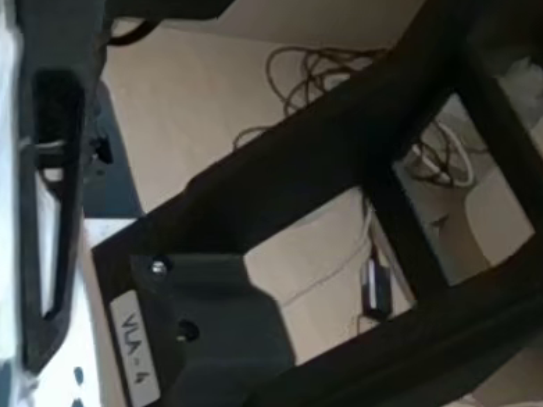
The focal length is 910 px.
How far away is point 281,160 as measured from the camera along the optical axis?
30.2 cm

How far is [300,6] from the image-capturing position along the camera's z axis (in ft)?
6.245

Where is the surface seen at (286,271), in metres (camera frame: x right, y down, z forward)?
(0.022, 0.119, 1.597)

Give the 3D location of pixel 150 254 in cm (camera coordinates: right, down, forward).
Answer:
(-4.2, 1.8, 31.2)

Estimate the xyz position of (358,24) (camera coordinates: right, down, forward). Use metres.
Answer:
(0.177, -0.378, 1.984)

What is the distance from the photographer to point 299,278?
62.95 inches

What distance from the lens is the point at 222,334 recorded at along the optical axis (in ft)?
0.973

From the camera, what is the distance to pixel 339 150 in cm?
29.9

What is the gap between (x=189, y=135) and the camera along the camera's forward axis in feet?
5.567

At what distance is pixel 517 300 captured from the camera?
23.7 cm

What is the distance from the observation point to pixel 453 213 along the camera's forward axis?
181.3 cm

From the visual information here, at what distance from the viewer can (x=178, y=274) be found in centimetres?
30.8
